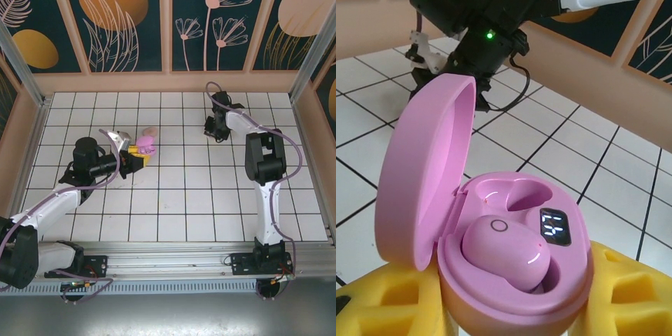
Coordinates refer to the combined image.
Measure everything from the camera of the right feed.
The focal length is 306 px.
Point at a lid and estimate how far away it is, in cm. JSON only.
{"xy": [423, 175], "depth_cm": 5.6}
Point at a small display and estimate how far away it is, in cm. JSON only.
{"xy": [557, 227], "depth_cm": 8.5}
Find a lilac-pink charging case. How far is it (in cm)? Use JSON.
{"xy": [488, 297], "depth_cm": 6.2}
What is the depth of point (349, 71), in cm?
54.4
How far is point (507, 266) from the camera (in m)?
0.066
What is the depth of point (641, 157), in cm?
60.7
